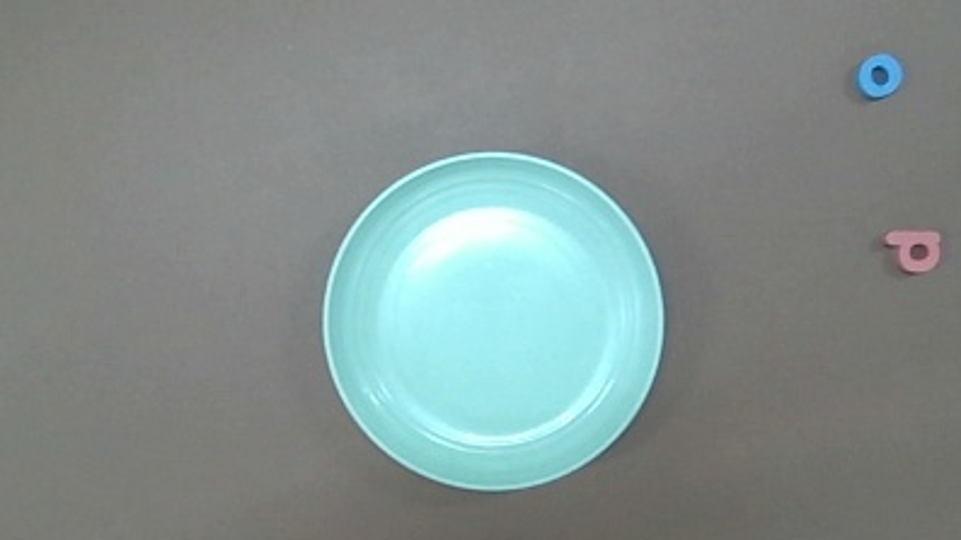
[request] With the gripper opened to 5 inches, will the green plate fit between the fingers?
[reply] No
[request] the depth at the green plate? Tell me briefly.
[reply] Around 22.2 inches.
